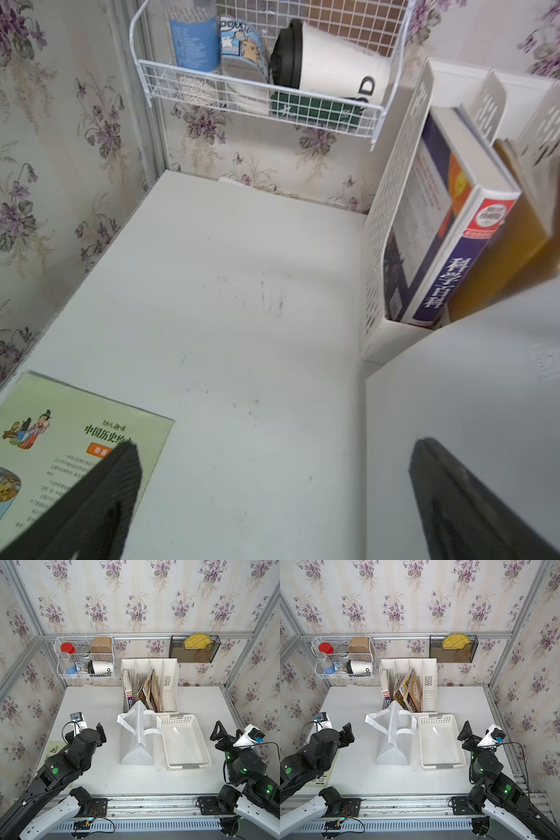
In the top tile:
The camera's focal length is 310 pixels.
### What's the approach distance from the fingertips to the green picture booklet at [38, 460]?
14.8 cm

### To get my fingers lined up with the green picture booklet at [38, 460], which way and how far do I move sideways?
24.8 cm left

